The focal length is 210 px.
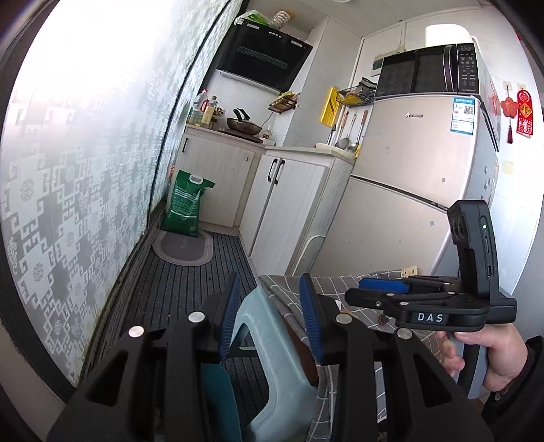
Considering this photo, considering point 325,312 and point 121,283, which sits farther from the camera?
point 121,283

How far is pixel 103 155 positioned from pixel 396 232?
685mm

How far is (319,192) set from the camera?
704 millimetres

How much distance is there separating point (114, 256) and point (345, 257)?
0.714m

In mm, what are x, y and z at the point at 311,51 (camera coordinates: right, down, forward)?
(364, -1519, 1332)

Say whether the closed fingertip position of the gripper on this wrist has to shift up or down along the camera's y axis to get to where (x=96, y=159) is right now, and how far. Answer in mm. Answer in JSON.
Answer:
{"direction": "up", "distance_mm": 164}

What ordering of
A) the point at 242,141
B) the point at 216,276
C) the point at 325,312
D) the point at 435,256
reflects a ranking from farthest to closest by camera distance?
1. the point at 242,141
2. the point at 216,276
3. the point at 435,256
4. the point at 325,312

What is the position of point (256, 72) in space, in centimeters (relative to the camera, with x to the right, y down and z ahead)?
(-12.2, -138.6, 152.5)

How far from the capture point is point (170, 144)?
1.185m

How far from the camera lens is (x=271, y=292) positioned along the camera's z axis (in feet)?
0.873

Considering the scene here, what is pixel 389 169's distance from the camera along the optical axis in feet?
1.614

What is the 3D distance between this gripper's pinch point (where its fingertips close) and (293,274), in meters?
0.678

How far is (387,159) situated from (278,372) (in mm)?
569

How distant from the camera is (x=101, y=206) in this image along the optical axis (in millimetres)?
364

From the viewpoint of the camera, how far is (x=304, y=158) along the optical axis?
2.854 feet

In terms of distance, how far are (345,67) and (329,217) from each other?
4.997 ft

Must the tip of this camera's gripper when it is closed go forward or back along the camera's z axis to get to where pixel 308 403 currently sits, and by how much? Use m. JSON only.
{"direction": "forward", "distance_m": 0.030}

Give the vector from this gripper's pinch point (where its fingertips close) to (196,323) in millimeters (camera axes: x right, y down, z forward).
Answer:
(-29, 4, -58)

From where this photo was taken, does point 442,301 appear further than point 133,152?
No

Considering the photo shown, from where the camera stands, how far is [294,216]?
82.2 centimetres

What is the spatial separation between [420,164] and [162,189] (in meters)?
1.533

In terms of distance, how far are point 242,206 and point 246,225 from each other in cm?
20.0

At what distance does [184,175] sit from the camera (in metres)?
1.320

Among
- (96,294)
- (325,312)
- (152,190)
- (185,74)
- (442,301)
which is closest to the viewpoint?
(325,312)

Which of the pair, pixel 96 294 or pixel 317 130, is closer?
pixel 96 294

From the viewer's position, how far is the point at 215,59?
142.2cm

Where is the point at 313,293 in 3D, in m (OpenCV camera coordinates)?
(0.021, 0.033, 0.096)
